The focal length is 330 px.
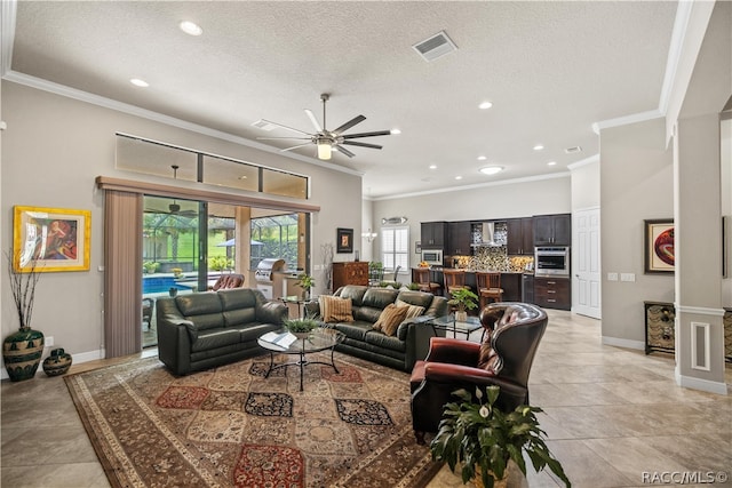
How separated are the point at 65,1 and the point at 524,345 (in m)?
4.37

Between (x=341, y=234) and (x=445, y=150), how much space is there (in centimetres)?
295

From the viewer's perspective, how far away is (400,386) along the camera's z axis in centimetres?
351

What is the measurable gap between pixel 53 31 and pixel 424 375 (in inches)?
172

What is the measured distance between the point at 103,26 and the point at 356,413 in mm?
4089

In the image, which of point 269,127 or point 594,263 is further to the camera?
point 594,263

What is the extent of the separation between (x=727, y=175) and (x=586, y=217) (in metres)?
2.72

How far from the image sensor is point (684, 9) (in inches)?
104

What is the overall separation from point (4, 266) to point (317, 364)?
12.0ft

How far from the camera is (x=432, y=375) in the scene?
240cm

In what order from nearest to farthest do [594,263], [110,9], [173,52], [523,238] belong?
1. [110,9]
2. [173,52]
3. [594,263]
4. [523,238]

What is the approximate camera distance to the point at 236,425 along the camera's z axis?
273 centimetres

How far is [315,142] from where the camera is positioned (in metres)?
3.96

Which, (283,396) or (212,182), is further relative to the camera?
(212,182)

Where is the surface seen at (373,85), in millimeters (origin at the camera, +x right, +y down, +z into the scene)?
(88, -1892, 3904)

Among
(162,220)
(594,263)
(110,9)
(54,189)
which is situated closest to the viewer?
(110,9)

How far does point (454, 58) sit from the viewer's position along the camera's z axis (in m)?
3.36

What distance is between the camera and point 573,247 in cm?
760

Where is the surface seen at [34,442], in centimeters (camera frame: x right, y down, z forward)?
(-251, 151, 248)

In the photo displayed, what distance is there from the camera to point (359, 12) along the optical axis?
2688 mm

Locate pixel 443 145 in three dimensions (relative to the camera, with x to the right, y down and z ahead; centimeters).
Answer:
(146, -186, 621)

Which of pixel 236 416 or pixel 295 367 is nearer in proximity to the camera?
pixel 236 416

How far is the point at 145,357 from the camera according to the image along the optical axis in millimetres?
4418
